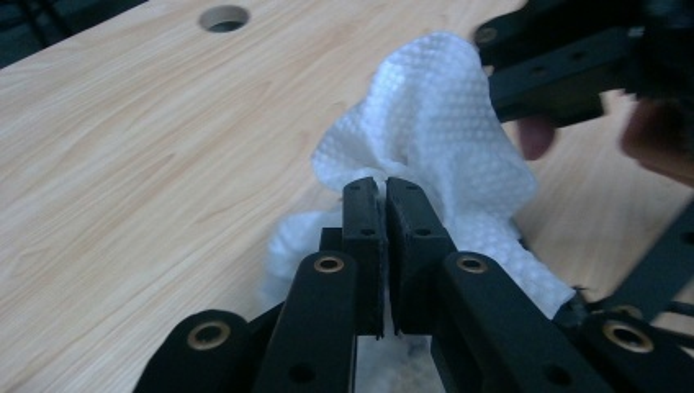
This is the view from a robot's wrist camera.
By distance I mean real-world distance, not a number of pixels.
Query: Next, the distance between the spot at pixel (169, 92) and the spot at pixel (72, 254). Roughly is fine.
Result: Around 14 centimeters.
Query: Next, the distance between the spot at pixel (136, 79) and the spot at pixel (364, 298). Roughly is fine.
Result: Around 31 centimeters.
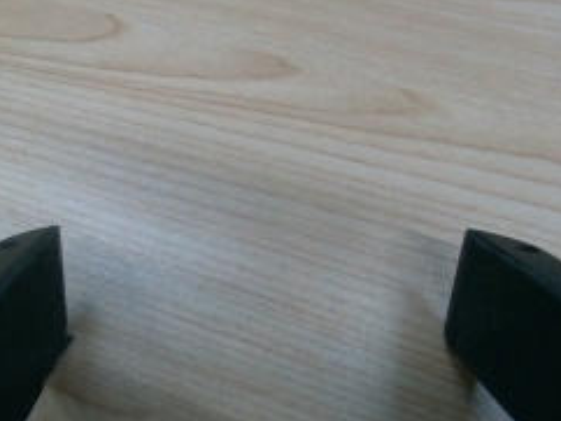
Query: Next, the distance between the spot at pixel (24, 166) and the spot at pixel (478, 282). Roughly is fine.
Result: Around 10 centimeters.
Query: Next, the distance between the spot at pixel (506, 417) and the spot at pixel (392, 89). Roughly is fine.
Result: Around 8 centimeters.
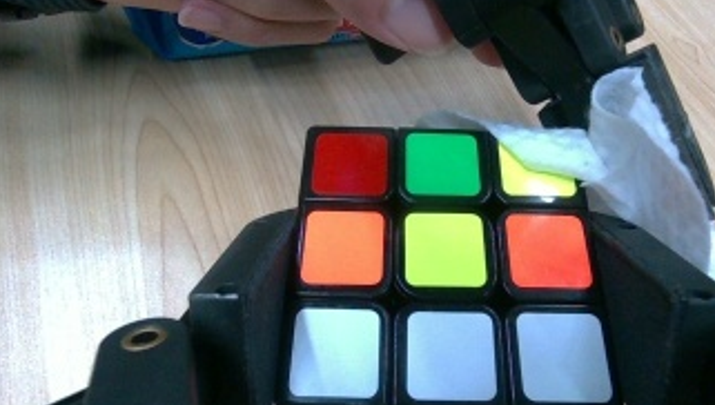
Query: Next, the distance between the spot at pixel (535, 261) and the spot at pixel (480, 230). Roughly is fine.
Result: Around 1 centimeter.
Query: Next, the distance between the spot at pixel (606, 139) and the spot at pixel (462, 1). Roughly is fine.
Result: Around 4 centimeters.
